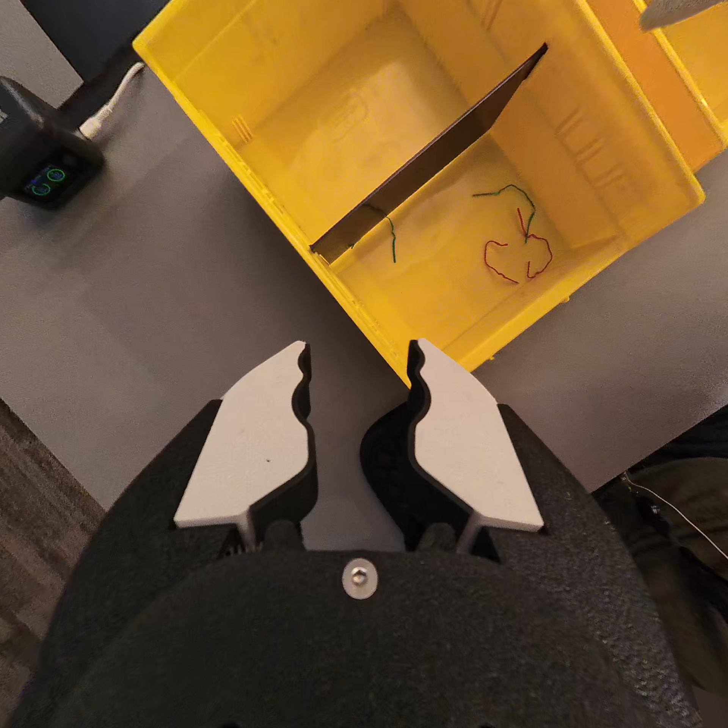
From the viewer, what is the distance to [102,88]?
0.899 feet

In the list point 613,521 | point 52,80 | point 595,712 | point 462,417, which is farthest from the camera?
point 613,521

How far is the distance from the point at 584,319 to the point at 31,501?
5.646ft

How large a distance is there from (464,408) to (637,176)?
23.2cm

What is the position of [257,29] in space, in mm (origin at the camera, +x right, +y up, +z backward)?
(-72, 226, -206)

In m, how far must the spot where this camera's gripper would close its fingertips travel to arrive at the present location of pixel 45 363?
0.355

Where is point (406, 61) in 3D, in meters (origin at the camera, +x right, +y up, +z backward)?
(0.037, 0.265, -0.268)

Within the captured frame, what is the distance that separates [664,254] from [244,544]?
1.318 ft

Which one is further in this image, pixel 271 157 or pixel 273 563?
pixel 271 157

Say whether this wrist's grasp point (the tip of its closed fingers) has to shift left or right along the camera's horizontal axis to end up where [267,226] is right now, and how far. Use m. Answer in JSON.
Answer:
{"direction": "left", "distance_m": 0.089}

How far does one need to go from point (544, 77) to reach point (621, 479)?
1.588ft

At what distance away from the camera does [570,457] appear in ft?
1.019

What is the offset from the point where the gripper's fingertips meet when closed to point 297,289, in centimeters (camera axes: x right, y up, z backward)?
(-6.3, 6.3, -15.0)

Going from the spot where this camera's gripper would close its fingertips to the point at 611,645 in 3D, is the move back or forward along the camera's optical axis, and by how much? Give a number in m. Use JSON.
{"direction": "back", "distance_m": 0.098}

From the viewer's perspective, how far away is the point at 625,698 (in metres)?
0.039

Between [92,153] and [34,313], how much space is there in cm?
16.3

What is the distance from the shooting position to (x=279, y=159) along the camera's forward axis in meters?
0.277

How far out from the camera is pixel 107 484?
320 millimetres

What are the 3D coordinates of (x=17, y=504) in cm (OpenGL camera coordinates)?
(-125.8, -51.2, -110.9)

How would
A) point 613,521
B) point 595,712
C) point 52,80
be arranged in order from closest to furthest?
point 595,712, point 52,80, point 613,521

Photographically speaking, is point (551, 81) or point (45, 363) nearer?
point (551, 81)

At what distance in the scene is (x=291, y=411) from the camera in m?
0.088

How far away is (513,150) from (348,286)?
185 mm

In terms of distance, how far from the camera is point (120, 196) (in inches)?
11.21

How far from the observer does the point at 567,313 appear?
29.3 centimetres

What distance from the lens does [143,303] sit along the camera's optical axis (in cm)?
29.7

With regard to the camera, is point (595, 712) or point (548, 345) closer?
point (595, 712)
